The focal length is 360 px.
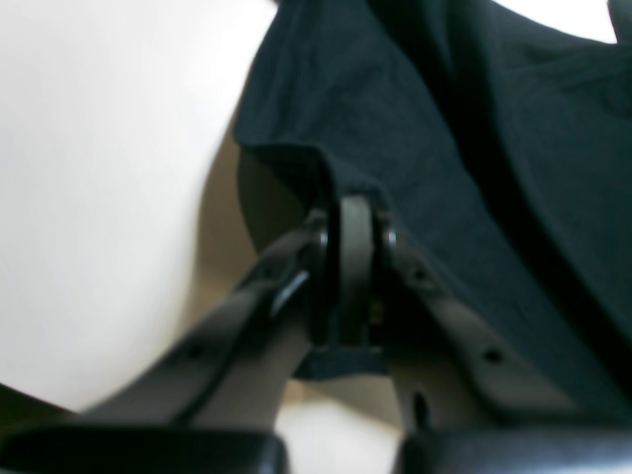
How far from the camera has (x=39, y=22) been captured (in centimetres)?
20.6

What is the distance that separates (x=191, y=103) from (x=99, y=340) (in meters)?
0.145

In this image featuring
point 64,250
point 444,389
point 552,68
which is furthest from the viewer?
point 552,68

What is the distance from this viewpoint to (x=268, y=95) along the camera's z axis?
0.748 feet

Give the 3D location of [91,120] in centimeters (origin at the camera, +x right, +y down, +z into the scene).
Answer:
(-12.5, -6.5, 21.0)

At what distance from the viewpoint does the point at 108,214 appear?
0.685ft

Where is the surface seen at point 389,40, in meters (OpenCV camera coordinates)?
(0.054, -0.142, 0.257)

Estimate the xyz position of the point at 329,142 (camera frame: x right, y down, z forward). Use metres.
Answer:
(0.009, -0.060, 0.229)

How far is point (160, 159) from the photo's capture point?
0.711 ft

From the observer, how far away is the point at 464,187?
259 mm

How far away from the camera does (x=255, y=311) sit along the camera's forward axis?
0.244 ft

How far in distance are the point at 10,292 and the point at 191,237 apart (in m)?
0.092

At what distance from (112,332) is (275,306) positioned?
6.65 inches

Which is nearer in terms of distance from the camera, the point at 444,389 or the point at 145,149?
the point at 444,389

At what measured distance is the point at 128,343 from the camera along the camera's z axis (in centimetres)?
20.7

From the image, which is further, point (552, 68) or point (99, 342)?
point (552, 68)

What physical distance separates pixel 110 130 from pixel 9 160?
0.051m

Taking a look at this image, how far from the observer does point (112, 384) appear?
0.204m

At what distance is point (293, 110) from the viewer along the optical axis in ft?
0.739

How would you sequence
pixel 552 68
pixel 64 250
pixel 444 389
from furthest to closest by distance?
pixel 552 68, pixel 64 250, pixel 444 389

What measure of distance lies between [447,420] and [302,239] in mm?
56

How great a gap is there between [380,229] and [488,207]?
0.640 ft

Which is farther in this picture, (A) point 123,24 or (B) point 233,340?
(A) point 123,24
